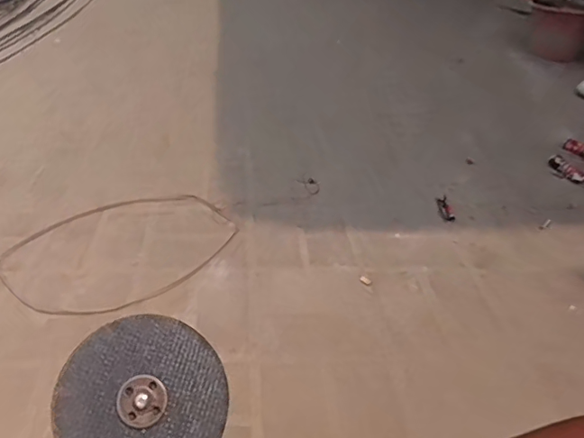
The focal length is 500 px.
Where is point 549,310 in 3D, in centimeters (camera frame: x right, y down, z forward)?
(45.0, 16.1, 92.6)

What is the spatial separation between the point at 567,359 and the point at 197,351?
2.442 ft

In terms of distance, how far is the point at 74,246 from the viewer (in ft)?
3.359

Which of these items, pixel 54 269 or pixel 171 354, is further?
pixel 54 269

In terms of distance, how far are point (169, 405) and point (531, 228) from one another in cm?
101.1

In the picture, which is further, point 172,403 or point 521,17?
point 521,17

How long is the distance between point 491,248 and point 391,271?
24.5cm

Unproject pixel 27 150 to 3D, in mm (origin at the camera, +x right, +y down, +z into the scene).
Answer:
(-723, -188, 1322)

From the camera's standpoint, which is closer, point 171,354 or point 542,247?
point 171,354

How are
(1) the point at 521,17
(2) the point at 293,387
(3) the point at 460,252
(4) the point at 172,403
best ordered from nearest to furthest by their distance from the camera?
(4) the point at 172,403 → (2) the point at 293,387 → (3) the point at 460,252 → (1) the point at 521,17

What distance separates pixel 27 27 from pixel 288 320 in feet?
7.590

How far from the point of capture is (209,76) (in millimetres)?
1978

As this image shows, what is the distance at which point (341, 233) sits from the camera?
1.053 meters

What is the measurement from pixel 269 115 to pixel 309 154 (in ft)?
0.636

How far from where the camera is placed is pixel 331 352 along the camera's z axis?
0.827 meters

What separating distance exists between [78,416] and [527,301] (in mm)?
867

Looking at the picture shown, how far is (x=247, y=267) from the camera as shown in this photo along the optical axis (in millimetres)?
987

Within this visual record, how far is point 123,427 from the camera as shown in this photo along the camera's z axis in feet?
0.942

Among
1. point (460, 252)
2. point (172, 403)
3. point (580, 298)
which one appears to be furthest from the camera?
point (460, 252)

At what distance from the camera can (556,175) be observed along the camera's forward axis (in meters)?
1.290

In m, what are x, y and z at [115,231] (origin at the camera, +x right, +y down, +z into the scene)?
(-0.383, 0.027, 1.066)

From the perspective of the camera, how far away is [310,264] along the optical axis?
102.1cm

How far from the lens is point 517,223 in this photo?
1.126 m
